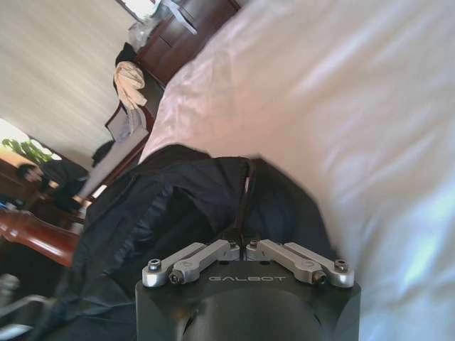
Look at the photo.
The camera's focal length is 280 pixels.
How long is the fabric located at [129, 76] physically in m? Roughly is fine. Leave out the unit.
0.5
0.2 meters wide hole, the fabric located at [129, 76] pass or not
no
